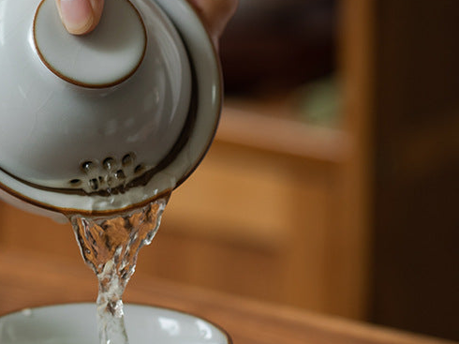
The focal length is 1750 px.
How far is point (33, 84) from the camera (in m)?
0.49
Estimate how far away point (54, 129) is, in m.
0.49
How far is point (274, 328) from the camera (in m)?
0.64
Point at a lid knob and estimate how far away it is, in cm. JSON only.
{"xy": [93, 46], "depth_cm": 49.1}
